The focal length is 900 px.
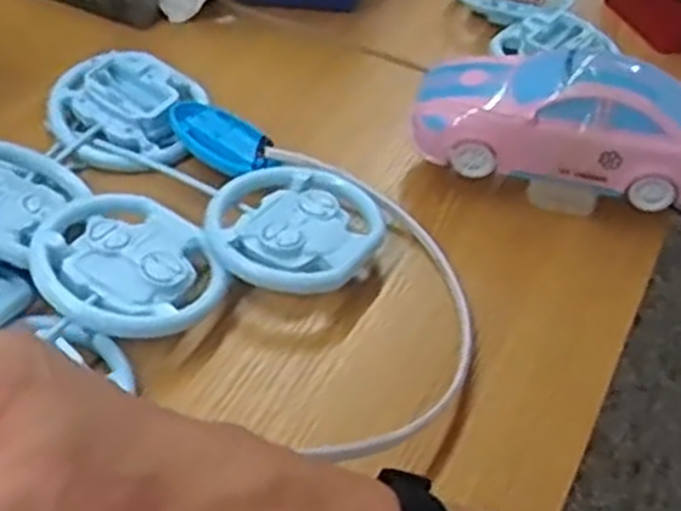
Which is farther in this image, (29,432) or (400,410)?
(400,410)

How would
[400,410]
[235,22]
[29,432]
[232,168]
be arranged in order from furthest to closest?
[235,22]
[232,168]
[400,410]
[29,432]

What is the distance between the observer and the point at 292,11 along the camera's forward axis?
2.340 feet

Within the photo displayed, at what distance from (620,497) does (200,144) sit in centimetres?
96.4

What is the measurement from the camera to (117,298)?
0.48 m

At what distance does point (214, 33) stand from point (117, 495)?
1.684ft

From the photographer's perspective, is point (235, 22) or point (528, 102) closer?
point (528, 102)

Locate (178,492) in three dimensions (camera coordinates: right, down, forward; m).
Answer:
(-0.052, 0.076, 0.290)

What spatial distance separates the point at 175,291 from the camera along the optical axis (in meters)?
0.50

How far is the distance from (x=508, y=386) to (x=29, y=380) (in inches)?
10.66

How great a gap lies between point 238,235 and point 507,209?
183 millimetres

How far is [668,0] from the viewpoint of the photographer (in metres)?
0.68

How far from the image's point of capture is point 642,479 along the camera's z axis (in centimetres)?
129.8

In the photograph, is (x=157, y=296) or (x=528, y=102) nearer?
(x=157, y=296)

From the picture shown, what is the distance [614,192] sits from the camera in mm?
549

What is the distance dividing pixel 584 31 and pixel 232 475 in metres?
0.49

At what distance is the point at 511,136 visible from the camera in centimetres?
54.3

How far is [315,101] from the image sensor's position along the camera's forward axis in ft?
2.42

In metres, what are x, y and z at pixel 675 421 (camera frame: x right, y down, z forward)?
(0.515, 0.255, 1.354)

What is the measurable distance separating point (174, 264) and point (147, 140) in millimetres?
127

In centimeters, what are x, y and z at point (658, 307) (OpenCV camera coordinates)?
(51.8, 8.4, 143.6)

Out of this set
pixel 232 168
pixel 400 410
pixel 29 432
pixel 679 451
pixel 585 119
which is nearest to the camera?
pixel 29 432

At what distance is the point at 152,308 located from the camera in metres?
0.48
